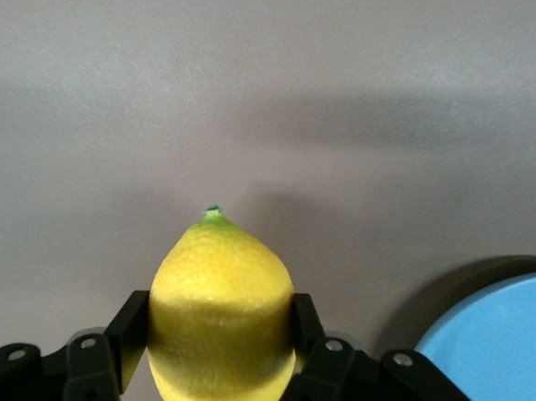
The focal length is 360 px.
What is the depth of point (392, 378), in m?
0.101
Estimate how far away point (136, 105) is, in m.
0.221
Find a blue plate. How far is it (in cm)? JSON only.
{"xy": [482, 343], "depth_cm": 24.3}
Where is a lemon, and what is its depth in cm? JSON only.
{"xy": [223, 289], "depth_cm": 13.8}
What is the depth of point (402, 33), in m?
0.205
